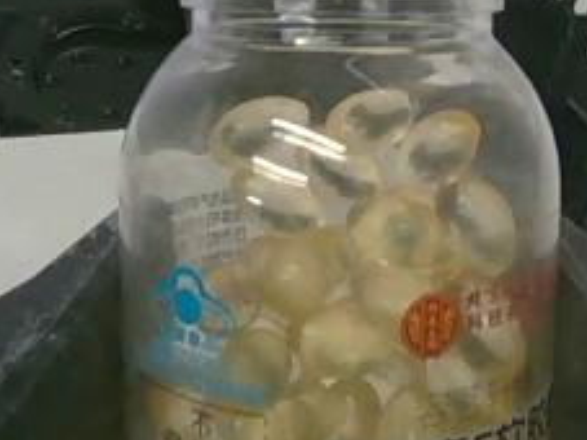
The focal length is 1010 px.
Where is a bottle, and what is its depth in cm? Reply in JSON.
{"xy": [342, 164], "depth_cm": 9.2}
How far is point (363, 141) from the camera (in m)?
0.092
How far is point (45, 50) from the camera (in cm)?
30.3
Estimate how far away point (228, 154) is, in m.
0.094
